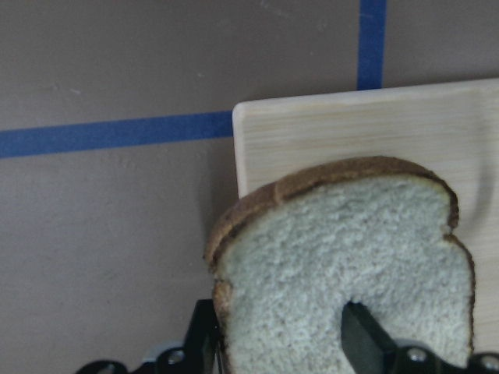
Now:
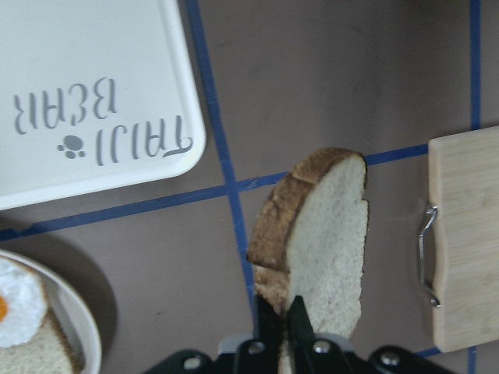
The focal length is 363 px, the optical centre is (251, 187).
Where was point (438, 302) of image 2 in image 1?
out of view
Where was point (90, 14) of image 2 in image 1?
out of view
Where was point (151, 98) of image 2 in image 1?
out of view
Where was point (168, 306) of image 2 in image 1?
out of view
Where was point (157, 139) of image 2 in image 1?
out of view
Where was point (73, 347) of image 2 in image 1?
out of view
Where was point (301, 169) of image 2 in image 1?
moved
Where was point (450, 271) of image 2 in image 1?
out of view
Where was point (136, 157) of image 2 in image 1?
out of view
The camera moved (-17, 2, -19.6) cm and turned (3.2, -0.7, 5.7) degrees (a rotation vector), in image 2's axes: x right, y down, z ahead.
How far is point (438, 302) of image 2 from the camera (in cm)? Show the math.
Same point in image 1: out of view, so can't triangulate
Depth by eye ≈ 37.4 cm
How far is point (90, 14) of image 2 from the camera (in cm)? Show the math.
Same point in image 1: out of view, so can't triangulate
Depth by eye ≈ 27.0 cm
